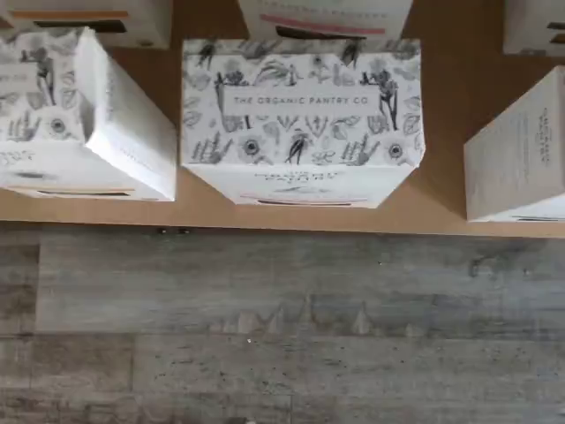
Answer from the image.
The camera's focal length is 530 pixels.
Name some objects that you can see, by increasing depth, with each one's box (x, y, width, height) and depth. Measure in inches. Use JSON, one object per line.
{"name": "white cardboard box", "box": [182, 40, 243, 168], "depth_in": 10.3}
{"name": "white cardboard box", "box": [0, 29, 177, 172], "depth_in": 10.5}
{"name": "white cardboard box", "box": [464, 66, 101, 156], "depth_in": 12.7}
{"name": "white cardboard box", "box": [504, 0, 61, 56], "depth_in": 15.6}

